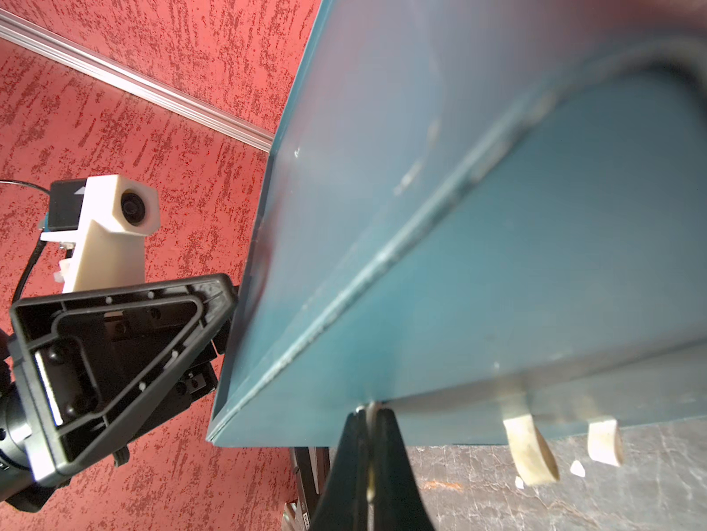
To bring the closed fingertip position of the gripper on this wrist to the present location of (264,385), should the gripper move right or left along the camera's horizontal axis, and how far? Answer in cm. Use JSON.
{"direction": "left", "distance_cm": 3.2}

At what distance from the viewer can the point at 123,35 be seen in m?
0.556

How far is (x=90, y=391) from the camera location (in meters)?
0.133

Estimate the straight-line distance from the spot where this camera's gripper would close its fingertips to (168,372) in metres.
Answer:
0.096

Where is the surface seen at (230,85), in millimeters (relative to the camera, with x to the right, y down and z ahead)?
(-252, -346, 620)

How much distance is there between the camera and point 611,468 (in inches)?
7.06

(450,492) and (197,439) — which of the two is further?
(197,439)

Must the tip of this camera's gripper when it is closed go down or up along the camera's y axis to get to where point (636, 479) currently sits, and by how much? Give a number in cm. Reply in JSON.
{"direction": "down", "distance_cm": 6.8}

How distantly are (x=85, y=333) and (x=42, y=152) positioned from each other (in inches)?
25.89

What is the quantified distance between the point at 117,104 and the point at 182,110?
115 millimetres

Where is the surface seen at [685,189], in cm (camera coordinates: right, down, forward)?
(4.1, -0.9, 3.4)

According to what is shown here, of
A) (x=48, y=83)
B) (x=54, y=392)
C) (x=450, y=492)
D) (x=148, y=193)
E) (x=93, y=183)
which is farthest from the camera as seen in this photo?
(x=48, y=83)

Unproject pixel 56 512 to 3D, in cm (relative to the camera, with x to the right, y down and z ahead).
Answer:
(-46.5, 36.1, 49.6)

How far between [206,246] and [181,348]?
0.568 metres

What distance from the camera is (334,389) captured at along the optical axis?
0.093 m

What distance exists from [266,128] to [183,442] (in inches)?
25.32

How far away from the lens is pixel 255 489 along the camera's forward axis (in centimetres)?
61.8

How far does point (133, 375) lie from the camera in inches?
5.62

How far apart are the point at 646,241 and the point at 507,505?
0.275 meters

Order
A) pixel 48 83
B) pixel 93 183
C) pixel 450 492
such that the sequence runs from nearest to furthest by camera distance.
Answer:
pixel 93 183 → pixel 450 492 → pixel 48 83

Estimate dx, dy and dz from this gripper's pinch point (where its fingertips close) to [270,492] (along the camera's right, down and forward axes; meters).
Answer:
(-0.175, 0.386, 0.533)

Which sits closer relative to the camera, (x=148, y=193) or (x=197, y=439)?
(x=148, y=193)

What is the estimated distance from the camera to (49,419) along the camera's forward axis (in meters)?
0.129

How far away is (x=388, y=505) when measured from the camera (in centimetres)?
6.1

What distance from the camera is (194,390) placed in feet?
0.634

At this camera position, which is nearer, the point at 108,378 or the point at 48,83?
the point at 108,378

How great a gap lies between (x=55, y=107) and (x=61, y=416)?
2.365 ft
